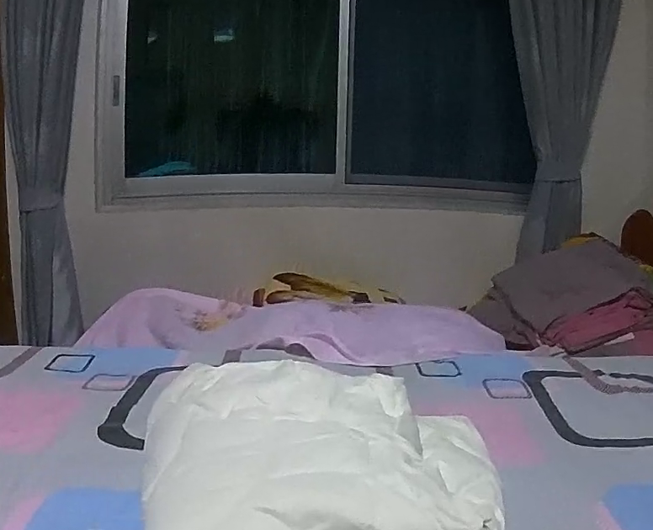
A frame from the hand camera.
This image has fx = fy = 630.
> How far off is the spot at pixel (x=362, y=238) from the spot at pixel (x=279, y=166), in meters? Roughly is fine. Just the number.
0.41
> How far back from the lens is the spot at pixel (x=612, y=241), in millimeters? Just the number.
2392
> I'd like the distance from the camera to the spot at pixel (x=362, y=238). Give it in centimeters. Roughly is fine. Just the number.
235
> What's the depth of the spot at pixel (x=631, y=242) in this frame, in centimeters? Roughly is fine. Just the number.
229
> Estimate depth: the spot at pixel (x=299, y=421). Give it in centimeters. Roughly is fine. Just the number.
50
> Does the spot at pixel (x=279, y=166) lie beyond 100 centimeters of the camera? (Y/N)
Y
